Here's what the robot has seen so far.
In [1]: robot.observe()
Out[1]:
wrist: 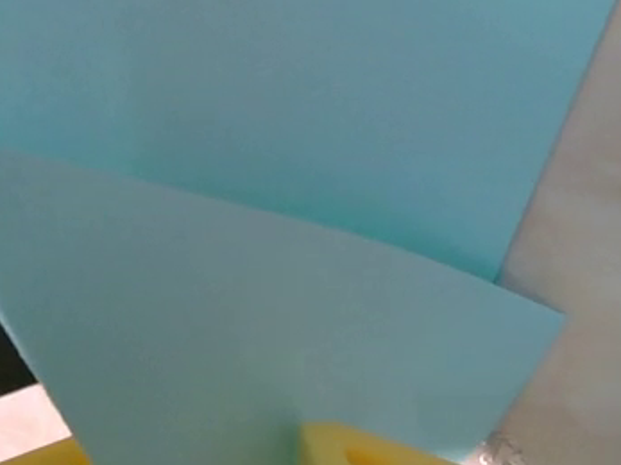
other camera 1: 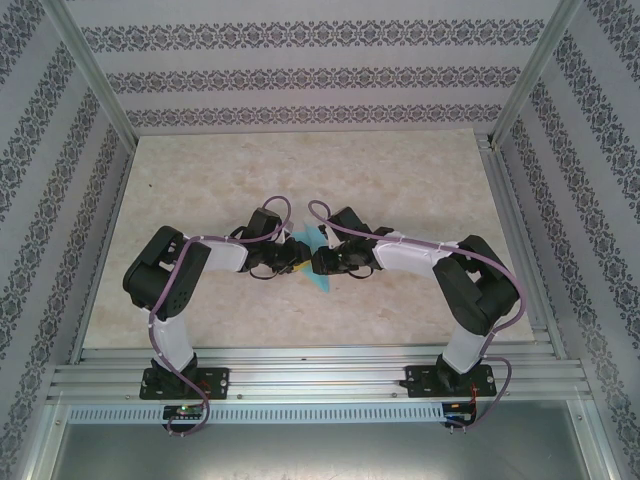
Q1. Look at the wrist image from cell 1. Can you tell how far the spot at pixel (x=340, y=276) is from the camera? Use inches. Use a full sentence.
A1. From the lens, the spot at pixel (x=340, y=276) is about 3.3 inches away.

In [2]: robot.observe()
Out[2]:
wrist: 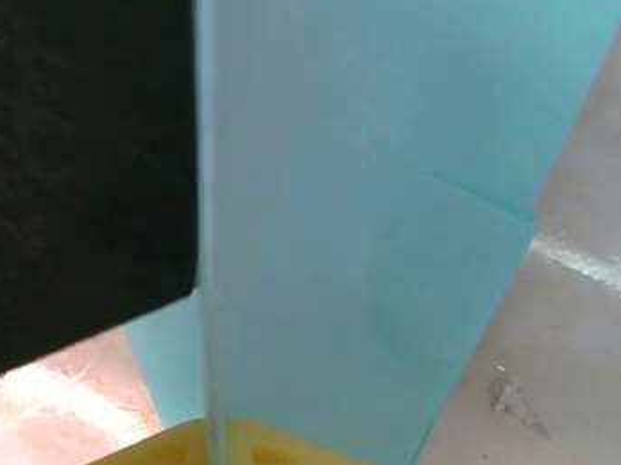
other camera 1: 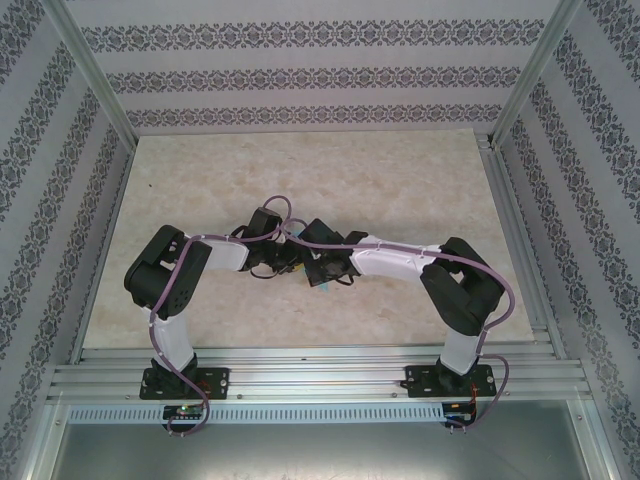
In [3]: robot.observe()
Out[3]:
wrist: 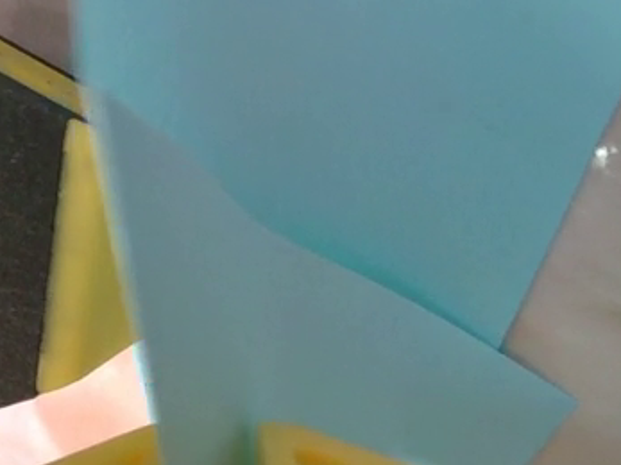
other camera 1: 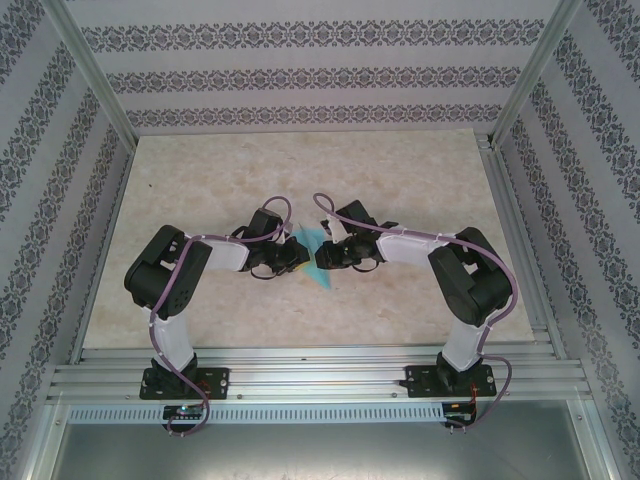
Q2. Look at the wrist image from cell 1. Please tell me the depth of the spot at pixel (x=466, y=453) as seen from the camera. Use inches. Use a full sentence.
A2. Along the camera's viewing axis, the spot at pixel (x=466, y=453) is 4.4 inches out.

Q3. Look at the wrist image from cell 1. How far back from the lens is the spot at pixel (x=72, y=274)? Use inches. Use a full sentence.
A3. The spot at pixel (x=72, y=274) is at a depth of 2.5 inches.

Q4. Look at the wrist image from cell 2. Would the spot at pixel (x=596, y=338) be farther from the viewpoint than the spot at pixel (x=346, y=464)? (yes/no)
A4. Yes.

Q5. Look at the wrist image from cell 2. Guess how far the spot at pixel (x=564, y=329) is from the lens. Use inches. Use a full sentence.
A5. Relative to the camera, the spot at pixel (x=564, y=329) sits at a depth of 4.5 inches.

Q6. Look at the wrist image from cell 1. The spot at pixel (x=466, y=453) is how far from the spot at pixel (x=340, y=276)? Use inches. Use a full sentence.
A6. The distance of the spot at pixel (x=340, y=276) from the spot at pixel (x=466, y=453) is about 1.7 inches.

